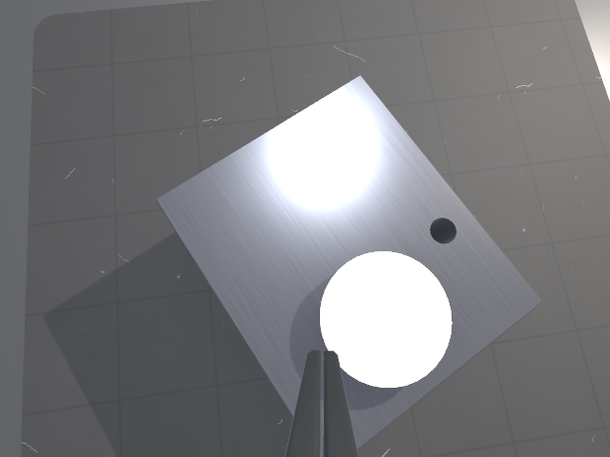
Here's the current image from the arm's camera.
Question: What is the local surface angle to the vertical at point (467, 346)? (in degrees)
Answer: Around 90°

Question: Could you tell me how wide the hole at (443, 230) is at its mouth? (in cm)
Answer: Around 1.0 cm

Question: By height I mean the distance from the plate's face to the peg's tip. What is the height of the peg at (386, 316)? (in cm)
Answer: Around 0.9 cm

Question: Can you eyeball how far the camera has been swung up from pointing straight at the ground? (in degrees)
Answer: Around 13°

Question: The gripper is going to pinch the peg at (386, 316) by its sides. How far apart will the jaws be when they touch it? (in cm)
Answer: Around 4.4 cm

